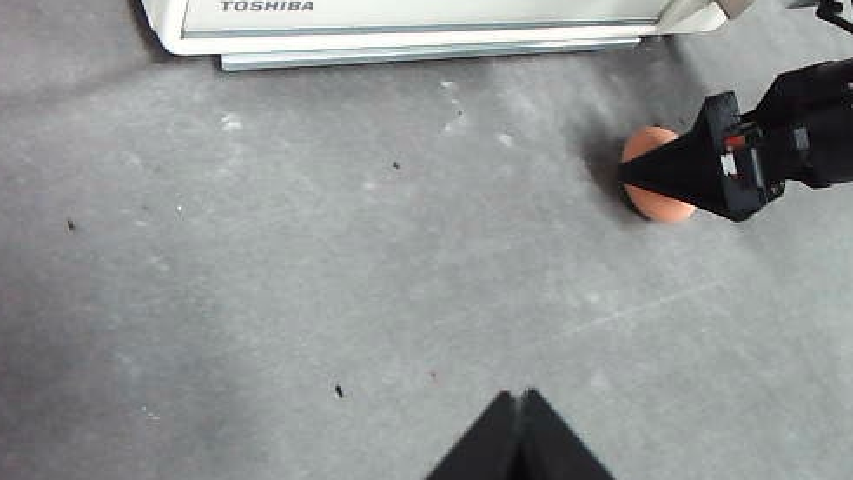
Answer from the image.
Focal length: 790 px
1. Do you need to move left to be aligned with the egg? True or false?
false
